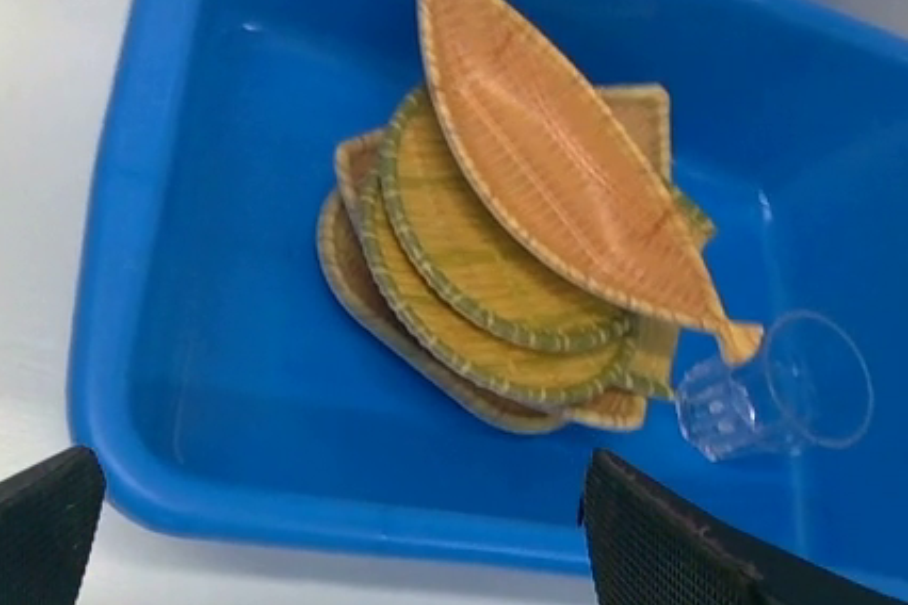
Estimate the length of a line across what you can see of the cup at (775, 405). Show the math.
Actual size ~ 8.4 cm
Endpoints: (766, 331), (782, 454)
Size in pixels = sqrt((782 - 766)**2 + (454 - 331)**2) = 124 px
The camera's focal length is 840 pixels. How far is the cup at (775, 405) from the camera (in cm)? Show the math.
Distance from the camera = focal length * actual size / size in pixels = 840 * 8.4 / 124 = 56.9 cm
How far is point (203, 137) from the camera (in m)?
0.486
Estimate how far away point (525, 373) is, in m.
0.429
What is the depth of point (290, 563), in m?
0.439
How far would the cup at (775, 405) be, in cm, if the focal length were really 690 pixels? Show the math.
Distance from the camera = focal length * actual size / size in pixels = 690 * 8.4 / 124 = 46.7 cm
